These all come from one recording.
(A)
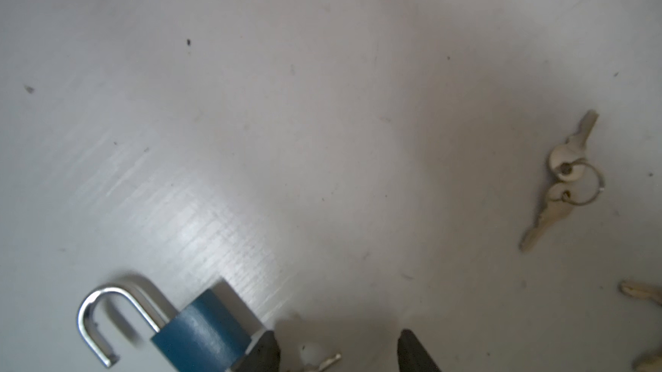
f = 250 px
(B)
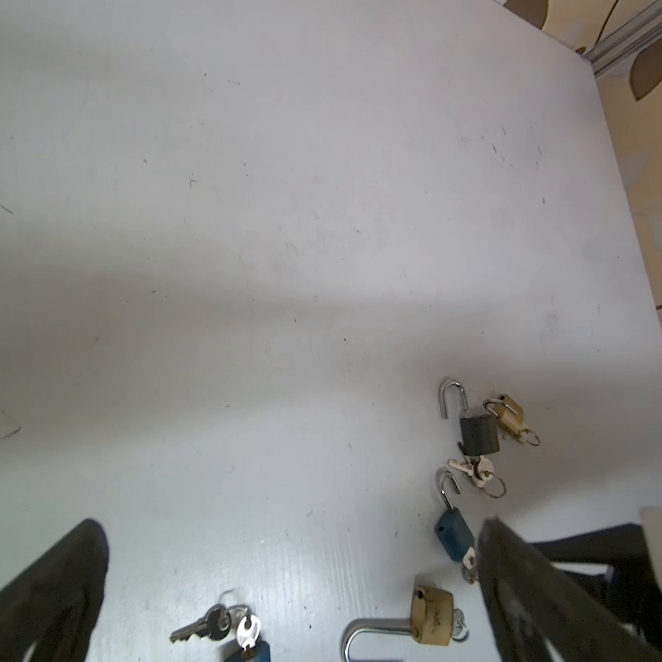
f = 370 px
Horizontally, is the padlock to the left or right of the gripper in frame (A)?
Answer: Left.
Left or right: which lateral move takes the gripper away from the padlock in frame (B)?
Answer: Left.
